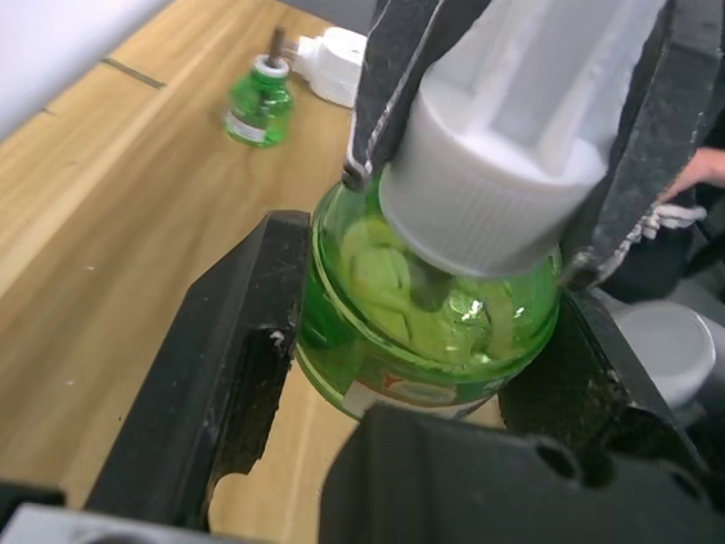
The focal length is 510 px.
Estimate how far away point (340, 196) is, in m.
0.077
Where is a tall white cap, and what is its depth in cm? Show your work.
Location: (514, 120)
Endpoints: (447, 53), (617, 124)
Span in pixels = √((617 - 447)² + (124 - 53)²) = 184 px
Real span ≈ 2.2 cm
Depth = focal length × real span / span in pixels = 510 × 2.2 / 184 = 6.1 cm
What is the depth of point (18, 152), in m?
0.302
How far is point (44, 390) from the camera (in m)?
0.232
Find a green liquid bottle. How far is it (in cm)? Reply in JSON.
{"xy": [377, 332], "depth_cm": 7.0}
